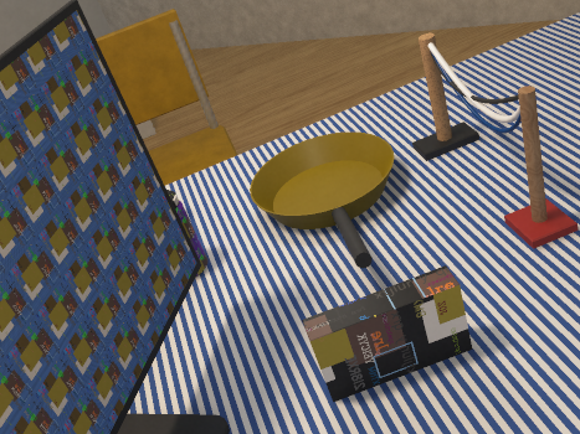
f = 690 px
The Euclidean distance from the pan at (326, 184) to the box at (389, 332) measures 45.6 cm.
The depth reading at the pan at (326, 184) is 115.5 cm.
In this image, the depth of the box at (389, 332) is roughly 73.8 cm.
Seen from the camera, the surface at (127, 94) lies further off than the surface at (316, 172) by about 93.3 cm.
